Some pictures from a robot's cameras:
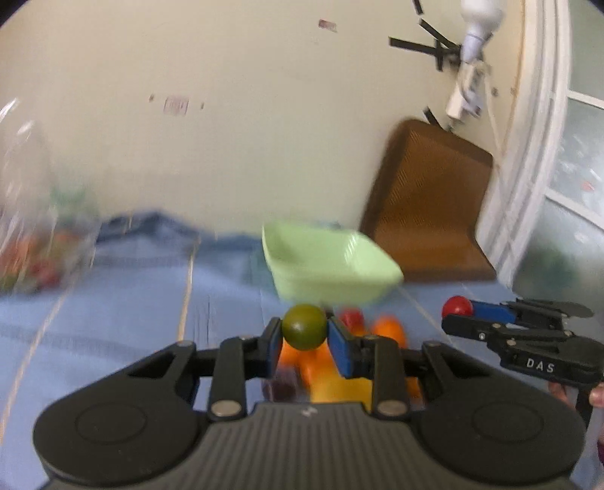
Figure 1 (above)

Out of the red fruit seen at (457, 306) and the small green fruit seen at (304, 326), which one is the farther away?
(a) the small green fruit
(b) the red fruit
(b) the red fruit
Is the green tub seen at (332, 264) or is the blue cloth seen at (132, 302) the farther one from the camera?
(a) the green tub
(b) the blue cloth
(a) the green tub
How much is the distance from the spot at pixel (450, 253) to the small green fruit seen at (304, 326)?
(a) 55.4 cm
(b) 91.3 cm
(a) 55.4 cm
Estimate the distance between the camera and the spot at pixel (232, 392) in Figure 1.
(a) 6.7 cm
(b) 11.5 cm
(a) 6.7 cm
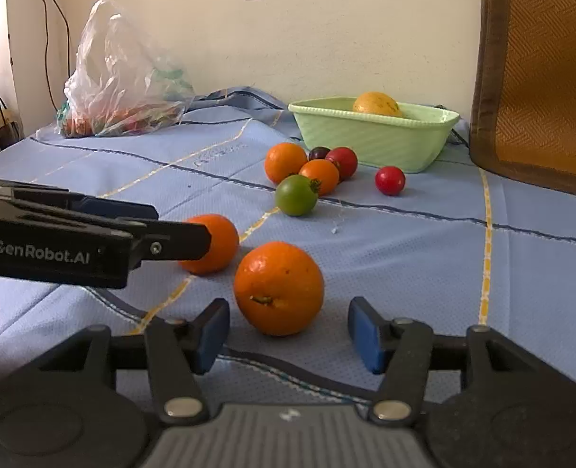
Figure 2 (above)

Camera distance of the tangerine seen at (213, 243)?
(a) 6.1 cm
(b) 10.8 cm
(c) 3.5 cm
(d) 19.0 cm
(d) 19.0 cm
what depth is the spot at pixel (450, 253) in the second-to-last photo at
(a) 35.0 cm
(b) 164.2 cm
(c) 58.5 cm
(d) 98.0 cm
(c) 58.5 cm
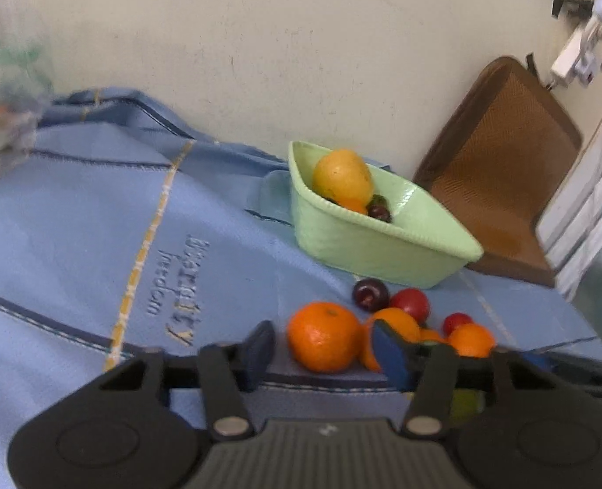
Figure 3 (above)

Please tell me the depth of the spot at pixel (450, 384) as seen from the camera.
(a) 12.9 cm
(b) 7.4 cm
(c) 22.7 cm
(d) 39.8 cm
(b) 7.4 cm
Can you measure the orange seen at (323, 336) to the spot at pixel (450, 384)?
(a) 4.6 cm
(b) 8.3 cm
(b) 8.3 cm
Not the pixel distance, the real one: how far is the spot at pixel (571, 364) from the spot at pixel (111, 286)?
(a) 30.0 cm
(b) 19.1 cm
(a) 30.0 cm
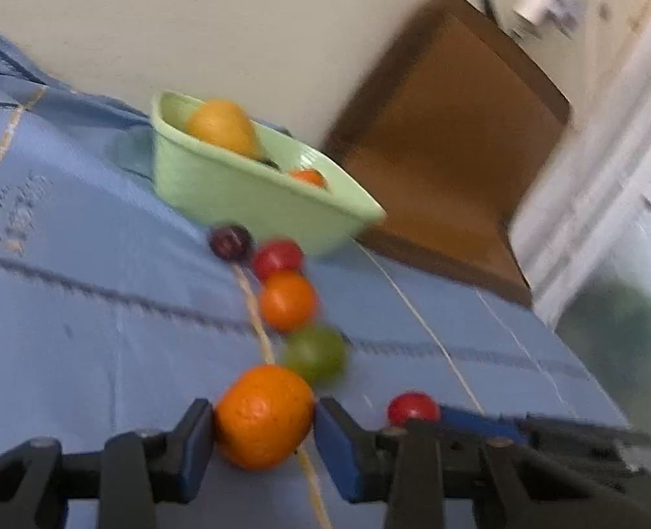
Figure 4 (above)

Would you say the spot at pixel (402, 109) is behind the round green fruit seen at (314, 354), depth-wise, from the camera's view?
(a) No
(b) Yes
(b) Yes
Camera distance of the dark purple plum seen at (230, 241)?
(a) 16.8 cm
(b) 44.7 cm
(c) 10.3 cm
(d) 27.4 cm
(d) 27.4 cm
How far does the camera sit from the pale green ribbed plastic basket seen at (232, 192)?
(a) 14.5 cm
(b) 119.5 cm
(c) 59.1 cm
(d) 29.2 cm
(d) 29.2 cm
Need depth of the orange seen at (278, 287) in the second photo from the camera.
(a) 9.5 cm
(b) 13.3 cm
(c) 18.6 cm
(b) 13.3 cm
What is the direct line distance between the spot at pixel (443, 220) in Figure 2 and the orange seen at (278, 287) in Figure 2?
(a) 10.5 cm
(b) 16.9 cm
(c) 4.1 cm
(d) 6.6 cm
(b) 16.9 cm
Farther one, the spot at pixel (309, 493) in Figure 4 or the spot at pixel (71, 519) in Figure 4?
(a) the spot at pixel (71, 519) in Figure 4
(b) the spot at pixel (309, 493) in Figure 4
(b) the spot at pixel (309, 493) in Figure 4
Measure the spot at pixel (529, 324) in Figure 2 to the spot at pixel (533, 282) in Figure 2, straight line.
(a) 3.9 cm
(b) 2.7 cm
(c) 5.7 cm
(a) 3.9 cm
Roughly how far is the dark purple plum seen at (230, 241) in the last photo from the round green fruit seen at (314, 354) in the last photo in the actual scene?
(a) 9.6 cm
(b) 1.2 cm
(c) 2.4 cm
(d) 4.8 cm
(a) 9.6 cm
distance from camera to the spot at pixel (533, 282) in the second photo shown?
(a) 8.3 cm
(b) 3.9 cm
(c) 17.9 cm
(c) 17.9 cm
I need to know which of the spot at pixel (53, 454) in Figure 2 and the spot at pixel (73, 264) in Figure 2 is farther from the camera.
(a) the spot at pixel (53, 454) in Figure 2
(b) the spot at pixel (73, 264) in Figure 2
(b) the spot at pixel (73, 264) in Figure 2
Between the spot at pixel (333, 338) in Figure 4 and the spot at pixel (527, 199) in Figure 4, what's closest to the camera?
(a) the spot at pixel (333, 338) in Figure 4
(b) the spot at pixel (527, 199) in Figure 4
(a) the spot at pixel (333, 338) in Figure 4
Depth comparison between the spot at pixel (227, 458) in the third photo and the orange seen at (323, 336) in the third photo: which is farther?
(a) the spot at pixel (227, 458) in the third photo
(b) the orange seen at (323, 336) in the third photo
(b) the orange seen at (323, 336) in the third photo
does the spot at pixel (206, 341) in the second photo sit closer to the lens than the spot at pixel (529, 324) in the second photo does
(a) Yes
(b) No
(a) Yes
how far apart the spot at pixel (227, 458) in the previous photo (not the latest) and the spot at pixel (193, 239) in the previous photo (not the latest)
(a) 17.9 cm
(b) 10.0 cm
(a) 17.9 cm
